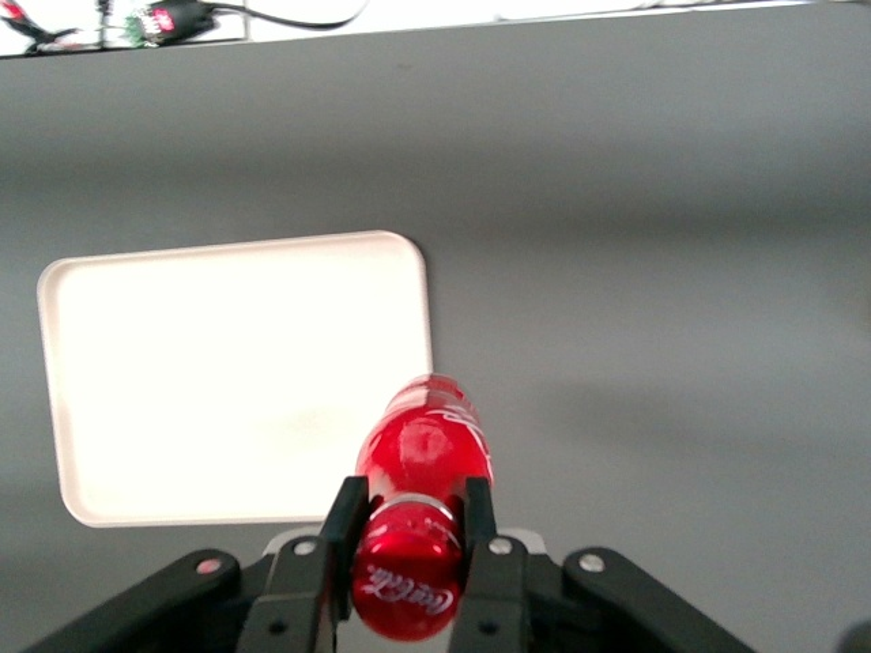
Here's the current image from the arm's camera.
the tray at <232, 374>, width
Use a full sentence. Answer: The estimated width of the tray at <232, 374> is 10.2 inches.
Determine the length of the tray at <232, 374>. Use a full sentence. Answer: The length of the tray at <232, 374> is about 14.5 inches.
Now find how far the tray at <232, 374> is from the bottle at <417, 523>. Use a full sentence. Answer: The Euclidean distance from the bottle at <417, 523> to the tray at <232, 374> measures 16.3 inches.
